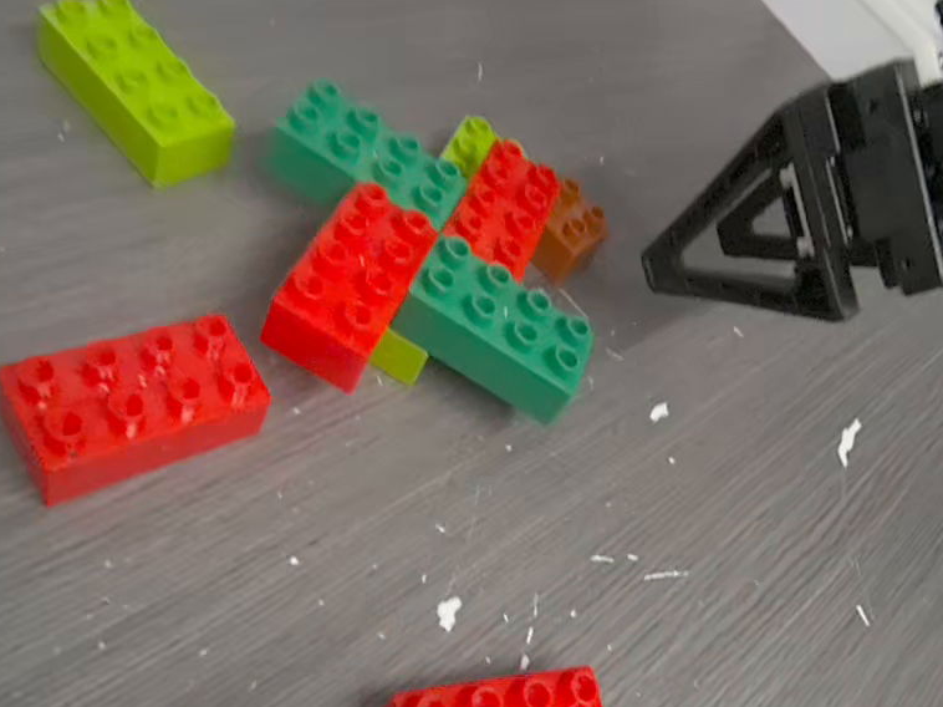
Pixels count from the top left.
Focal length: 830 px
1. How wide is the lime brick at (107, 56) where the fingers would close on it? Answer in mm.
35 mm wide.
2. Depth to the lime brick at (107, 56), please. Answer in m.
Close to 0.285 m.
